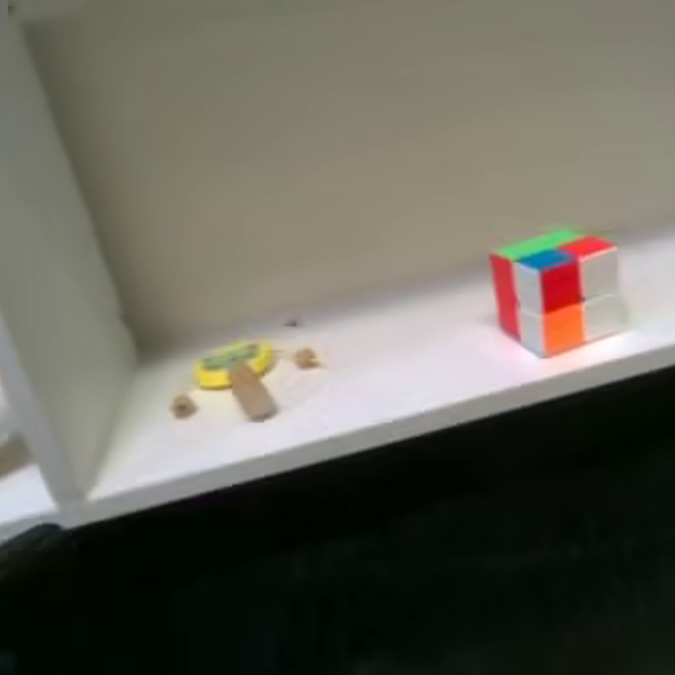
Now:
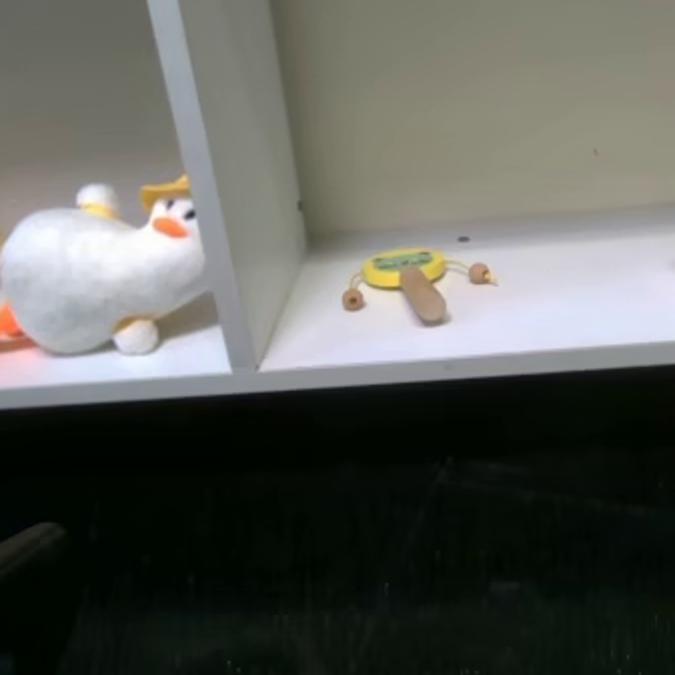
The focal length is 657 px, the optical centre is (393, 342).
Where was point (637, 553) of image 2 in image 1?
[488, 603]
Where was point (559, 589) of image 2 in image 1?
[420, 657]
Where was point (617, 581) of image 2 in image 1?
[472, 635]
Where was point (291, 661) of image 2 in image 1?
out of view
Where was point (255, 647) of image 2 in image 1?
out of view
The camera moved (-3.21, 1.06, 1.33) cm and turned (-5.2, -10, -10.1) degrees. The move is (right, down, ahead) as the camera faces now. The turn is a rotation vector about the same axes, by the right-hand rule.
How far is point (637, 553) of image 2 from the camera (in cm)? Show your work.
Same point in image 1: (488, 603)
Lens distortion: small
Corrected for the turn = (488, 603) rotated by (5.2, 10, 10.1) degrees = (560, 567)
Parallax in x = 560 - 637 = -77 px
Pixels from centre = 560 - 393 = 167 px
Depth = (focal length * move right - pixels from centre * move ahead) / parallax = (657 * (-3.21) - 167 * 1.33) / (-77) = (-2108.97 - 222.11) / (-77) = -2331.08 / (-77) = 30.3 cm
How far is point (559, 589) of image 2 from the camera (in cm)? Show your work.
Same point in image 1: (420, 657)
Lens distortion: small
Corrected for the turn = (420, 657) rotated by (5.2, 10, 10.1) degrees = (483, 601)
Parallax in x = 483 - 559 = -76 px
Pixels from centre = 483 - 393 = 90 px
Depth = (focal length * move right - pixels from centre * move ahead) / parallax = (657 * (-3.21) - 90 * 1.33) / (-76) = (-2108.97 - 119.7) / (-76) = -2228.67 / (-76) = 29.3 cm
